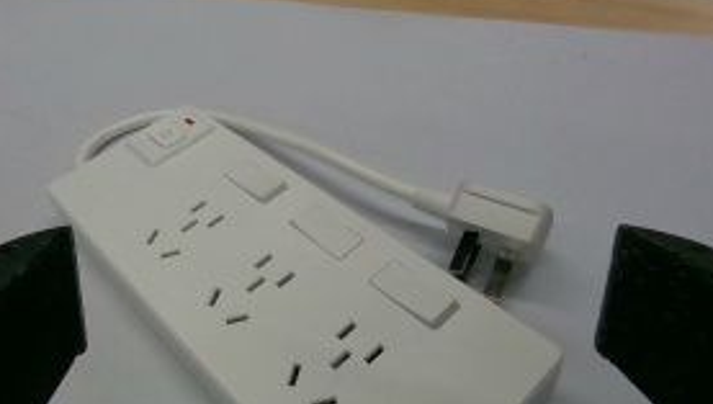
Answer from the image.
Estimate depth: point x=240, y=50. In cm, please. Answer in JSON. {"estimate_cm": 37.3}
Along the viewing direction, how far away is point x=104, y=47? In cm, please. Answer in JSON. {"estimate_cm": 38.7}
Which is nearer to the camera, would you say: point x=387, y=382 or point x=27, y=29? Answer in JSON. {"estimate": "point x=387, y=382"}
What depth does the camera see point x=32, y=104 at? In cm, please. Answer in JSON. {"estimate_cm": 34.3}
